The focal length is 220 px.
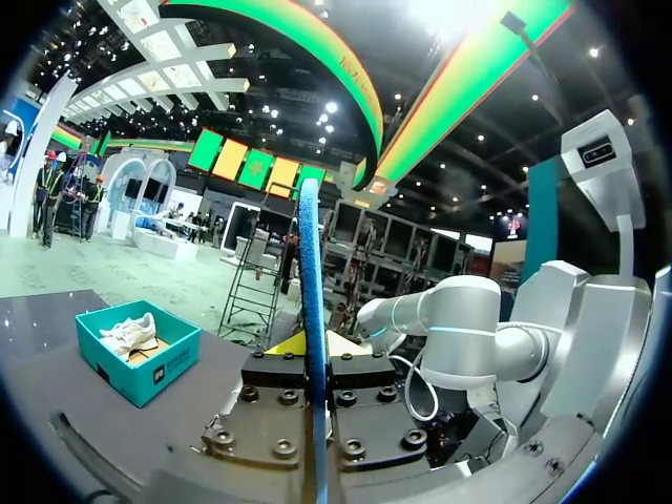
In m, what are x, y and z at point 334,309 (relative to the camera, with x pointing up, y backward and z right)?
(-0.628, -2.364, 0.067)

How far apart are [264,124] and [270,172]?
1.639 metres

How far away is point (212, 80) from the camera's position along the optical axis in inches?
147.19

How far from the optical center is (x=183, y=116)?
5.474 m

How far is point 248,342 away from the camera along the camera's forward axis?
2.420 m

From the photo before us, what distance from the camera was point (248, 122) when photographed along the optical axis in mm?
5914

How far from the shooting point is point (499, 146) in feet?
12.965

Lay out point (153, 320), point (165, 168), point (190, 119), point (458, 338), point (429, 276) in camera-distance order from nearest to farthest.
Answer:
point (458, 338)
point (153, 320)
point (429, 276)
point (165, 168)
point (190, 119)

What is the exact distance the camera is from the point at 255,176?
6.411 meters

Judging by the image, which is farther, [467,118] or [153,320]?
[467,118]

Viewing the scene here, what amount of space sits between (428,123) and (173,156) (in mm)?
8082

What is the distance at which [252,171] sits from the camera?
637.7 cm

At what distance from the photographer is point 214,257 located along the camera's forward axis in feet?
19.839

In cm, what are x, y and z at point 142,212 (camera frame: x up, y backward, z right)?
(100.0, -418.4, -479.8)

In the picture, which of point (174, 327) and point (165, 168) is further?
point (165, 168)

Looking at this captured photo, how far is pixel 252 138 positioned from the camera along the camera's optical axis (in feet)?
21.301

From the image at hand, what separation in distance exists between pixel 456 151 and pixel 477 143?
2.343 feet

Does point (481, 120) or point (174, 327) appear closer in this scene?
point (174, 327)

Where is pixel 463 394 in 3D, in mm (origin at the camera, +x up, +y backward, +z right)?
(-1825, -2006, 1728)

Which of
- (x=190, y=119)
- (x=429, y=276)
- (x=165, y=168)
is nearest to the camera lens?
(x=429, y=276)

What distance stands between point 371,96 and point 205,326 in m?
5.234

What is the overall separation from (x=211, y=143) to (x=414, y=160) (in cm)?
624.6

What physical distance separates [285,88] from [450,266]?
5353 millimetres
